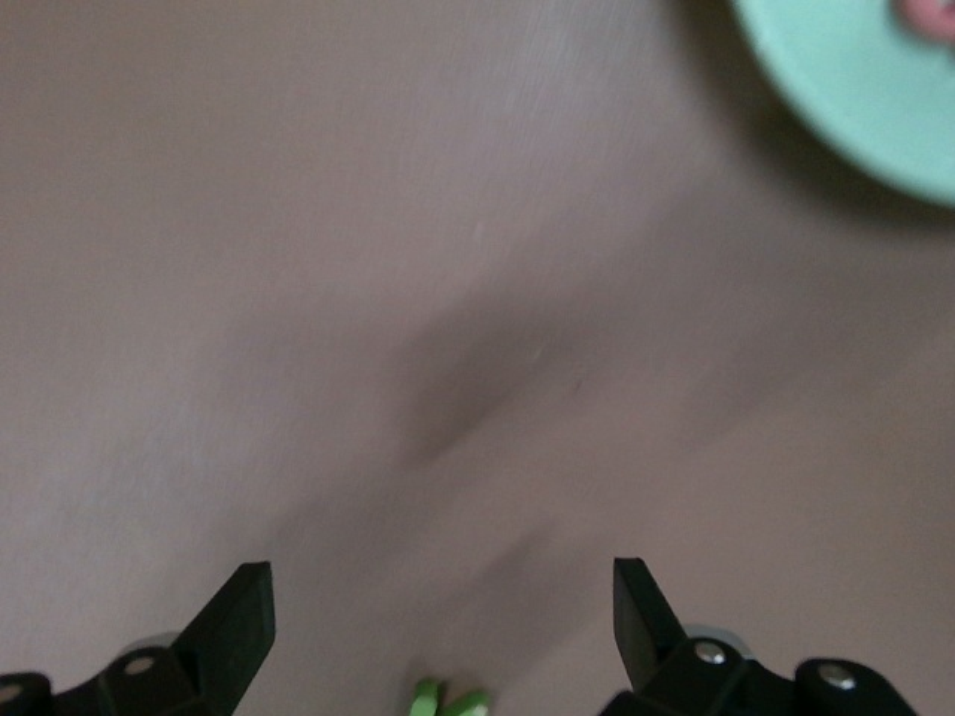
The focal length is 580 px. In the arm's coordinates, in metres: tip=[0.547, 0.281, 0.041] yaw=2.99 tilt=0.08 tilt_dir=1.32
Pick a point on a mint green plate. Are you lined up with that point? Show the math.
Mint green plate: at (873, 88)
Where the gripper would land: (450, 500)
Offset right in the picture ≈ 0.135 m
Offset up in the picture ≈ 0.137 m
Picture right, in the arm's axes = (cos(yaw), sin(yaw)) = (cos(2.99), sin(2.99)) = (-0.989, 0.151)
Picture up, in the arm's axes = (-sin(yaw), cos(yaw)) = (-0.151, -0.989)
Move = offset right · picture right + offset up · picture up = 0.135 · (-0.989, 0.151) + 0.137 · (-0.151, -0.989) = (-0.154, -0.115) m
Goal = tip + move = (0.547, 0.281) + (-0.154, -0.115) = (0.393, 0.166) m
Distance to move = √((-0.154)² + (-0.115)²) = 0.192 m
Lined up (within 0.02 m)? 0.192 ≥ 0.02, so no
